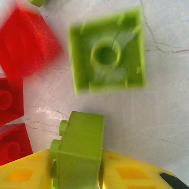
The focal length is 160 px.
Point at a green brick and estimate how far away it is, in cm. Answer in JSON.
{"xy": [108, 50], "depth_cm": 7.2}
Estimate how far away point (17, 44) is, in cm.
8.6
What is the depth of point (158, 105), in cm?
8.5
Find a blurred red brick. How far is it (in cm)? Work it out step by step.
Position in the image: (23, 42)
Opposite edges: (7, 18), (39, 70)
Size in pixels = √((39 − 7)² + (70 − 18)²) = 61 px
Actual size ≈ 3.2 cm
Depth = focal length × actual size ÷ size in pixels = 160 × 3.2 ÷ 61 = 8.4 cm
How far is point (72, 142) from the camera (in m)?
0.076
